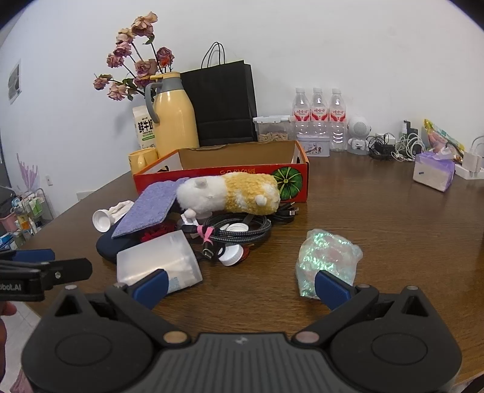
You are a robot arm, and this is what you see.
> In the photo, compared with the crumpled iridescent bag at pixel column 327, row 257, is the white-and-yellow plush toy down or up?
Up
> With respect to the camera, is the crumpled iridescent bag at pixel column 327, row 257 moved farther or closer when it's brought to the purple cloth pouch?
Farther
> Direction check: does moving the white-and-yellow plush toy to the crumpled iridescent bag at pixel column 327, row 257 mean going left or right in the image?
Right
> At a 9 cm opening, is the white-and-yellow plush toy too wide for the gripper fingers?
Nope
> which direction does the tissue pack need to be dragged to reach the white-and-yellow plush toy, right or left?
Left
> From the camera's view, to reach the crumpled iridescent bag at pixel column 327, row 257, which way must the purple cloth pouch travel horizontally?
Right
